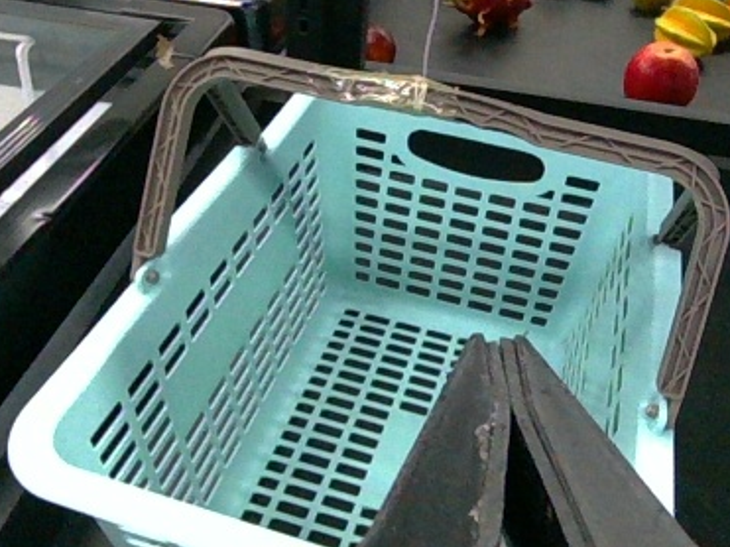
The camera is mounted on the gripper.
Prompt: Say which is nearer to the lens: pixel x=337, y=213 or pixel x=654, y=209.
Response: Between pixel x=337, y=213 and pixel x=654, y=209, the one more in the foreground is pixel x=654, y=209.

Prompt: Is pixel x=239, y=394 set back farther from the camera than the handles at x=416, y=95? (yes/no)
Response: Yes

Prompt: Could you tell me how far apart pixel x=542, y=526 and the handles at x=416, y=95 really are? Answer in meters. Round it.
Response: The 3D distance between pixel x=542, y=526 and the handles at x=416, y=95 comes to 0.31 m.

Prompt: Under 1 m from the camera, pixel x=608, y=244? (yes/no)
Response: Yes

Prompt: How far does pixel x=565, y=2 lie from the point of view of this shot? Answer in meters. Round it.
Response: Relative to the camera, pixel x=565, y=2 sits at a depth of 1.28 m.

Prompt: Need depth of pixel x=542, y=526 from the camera. Answer in meters. Round it.
Response: Pixel x=542, y=526 appears at a camera distance of 0.07 m.

Prompt: From the camera, how far is pixel x=48, y=2? Answer in meters. Round it.
Response: From the viewpoint of this photo, pixel x=48, y=2 is 0.83 m away.

